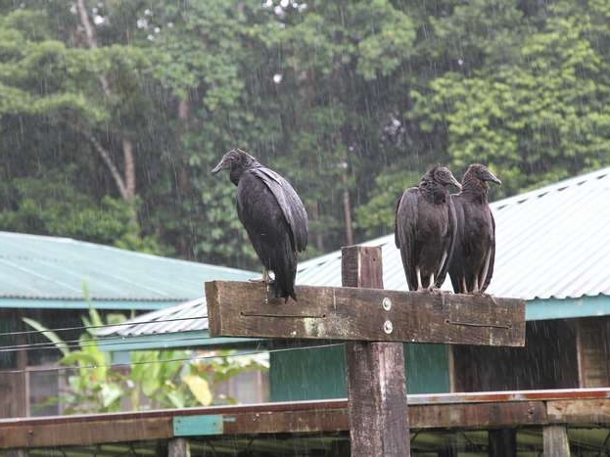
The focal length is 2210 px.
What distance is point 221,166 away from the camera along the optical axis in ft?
31.9

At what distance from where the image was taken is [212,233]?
181ft

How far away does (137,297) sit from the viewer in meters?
28.7

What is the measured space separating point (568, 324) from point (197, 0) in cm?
3721

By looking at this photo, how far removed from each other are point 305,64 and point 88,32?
6178mm

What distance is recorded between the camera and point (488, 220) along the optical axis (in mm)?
10850

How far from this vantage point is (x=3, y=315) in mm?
28188

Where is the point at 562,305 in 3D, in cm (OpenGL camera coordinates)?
(198, -59, -1699)

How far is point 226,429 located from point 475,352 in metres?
6.83

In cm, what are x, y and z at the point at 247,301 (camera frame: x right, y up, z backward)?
(-22, -28, -842)

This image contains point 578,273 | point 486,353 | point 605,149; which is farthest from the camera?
point 605,149

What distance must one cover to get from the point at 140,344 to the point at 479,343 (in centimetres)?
1309

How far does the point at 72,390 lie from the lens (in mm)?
32107

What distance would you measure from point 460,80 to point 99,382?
91.7 feet

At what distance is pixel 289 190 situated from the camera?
942 cm

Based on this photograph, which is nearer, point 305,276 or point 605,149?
point 305,276

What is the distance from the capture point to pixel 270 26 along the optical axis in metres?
56.4

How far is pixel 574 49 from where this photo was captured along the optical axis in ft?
170

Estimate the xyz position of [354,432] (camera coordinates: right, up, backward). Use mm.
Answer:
(211, -862, -9359)

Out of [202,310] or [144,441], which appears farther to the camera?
[202,310]

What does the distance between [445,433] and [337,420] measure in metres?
4.08

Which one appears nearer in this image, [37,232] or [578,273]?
[578,273]

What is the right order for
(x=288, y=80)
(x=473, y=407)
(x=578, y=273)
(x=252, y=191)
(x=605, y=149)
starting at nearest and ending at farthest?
(x=252, y=191), (x=473, y=407), (x=578, y=273), (x=605, y=149), (x=288, y=80)
